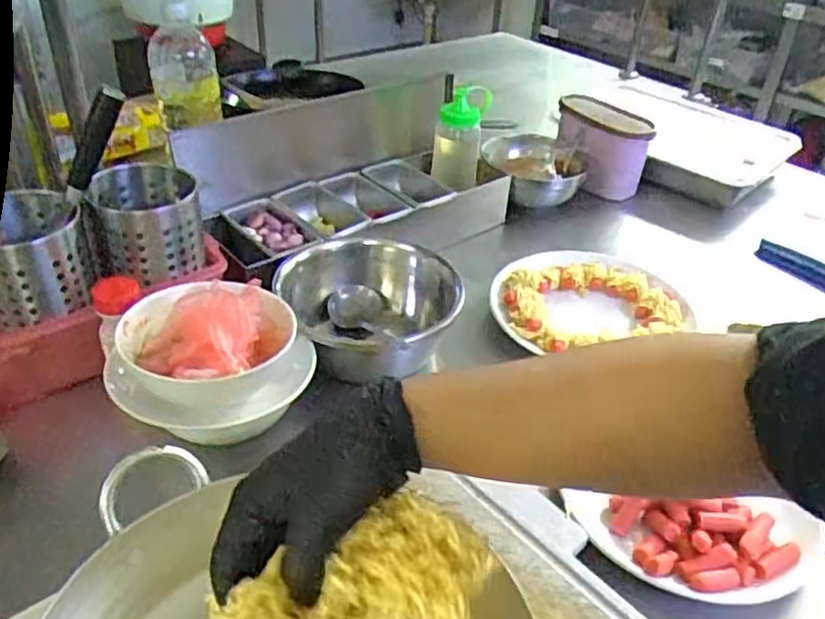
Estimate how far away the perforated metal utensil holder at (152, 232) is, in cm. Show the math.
Endpoints: (146, 163), (146, 287)
True size ≈ 14.5 cm
Apparent size = 287 − 163 = 124 px
Focal length ≈ 690 px
Distance = focal length × true size ÷ apparent size = 690 × 14.5 ÷ 124 = 80.7 cm
